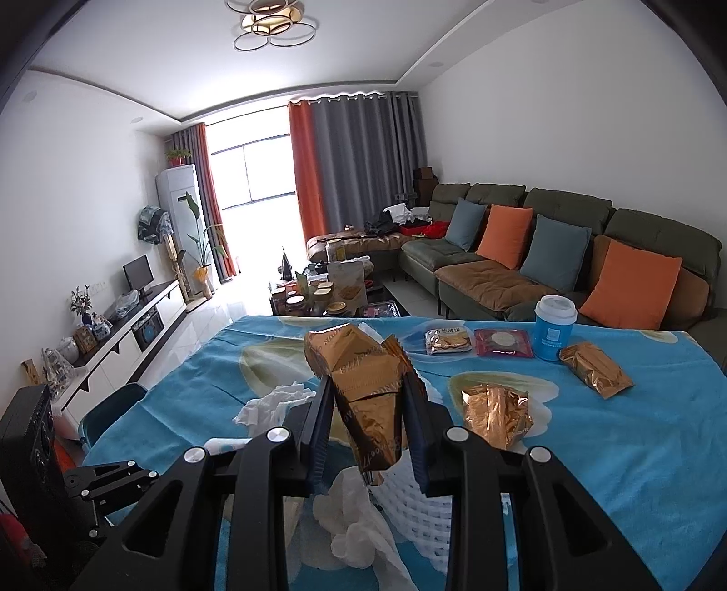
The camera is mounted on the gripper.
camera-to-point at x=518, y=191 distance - 1.74 meters.
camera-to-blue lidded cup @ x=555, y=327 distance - 0.30 meters.
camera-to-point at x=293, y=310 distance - 1.21 meters.
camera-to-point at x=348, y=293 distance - 1.24 meters.
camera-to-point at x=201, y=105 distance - 2.22 meters.
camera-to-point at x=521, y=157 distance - 1.77 meters.
